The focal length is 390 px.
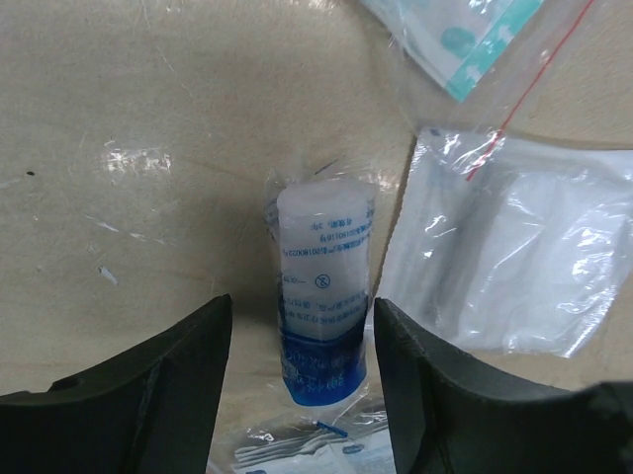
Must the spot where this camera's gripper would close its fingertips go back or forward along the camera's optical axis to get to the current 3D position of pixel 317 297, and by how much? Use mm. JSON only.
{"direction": "back", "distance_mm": 27}

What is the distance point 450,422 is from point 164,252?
112 millimetres

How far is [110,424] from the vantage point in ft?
0.198

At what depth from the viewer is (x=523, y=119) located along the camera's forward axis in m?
0.136

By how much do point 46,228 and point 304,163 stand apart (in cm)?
9.0

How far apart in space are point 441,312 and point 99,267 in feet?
0.447

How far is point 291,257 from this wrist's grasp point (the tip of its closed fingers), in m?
0.037

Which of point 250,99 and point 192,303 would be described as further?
point 192,303

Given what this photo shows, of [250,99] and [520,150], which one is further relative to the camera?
[520,150]

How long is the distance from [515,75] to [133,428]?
14.6 centimetres

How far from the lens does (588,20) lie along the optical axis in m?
0.125

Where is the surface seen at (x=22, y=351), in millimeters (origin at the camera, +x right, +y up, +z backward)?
(-117, -43, -149)

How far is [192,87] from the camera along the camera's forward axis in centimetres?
11.7

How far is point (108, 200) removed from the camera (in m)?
0.128

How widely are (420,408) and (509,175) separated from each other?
8.8 cm

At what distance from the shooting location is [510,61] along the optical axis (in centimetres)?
12.6

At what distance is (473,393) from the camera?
6.0 centimetres

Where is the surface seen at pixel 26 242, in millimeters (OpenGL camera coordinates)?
(-101, -1, -130)

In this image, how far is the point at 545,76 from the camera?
0.131 metres

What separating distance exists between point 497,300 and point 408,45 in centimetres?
9.7

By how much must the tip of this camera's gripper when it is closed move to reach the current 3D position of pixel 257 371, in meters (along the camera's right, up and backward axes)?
(-0.021, -0.034, -0.022)

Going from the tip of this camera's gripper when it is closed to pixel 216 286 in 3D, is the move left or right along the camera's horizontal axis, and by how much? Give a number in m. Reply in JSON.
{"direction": "left", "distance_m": 0.033}

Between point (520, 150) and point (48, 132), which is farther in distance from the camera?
point (520, 150)

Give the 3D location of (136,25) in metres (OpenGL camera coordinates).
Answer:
(-0.053, 0.061, -0.108)

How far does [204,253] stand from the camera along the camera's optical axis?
14.2 cm
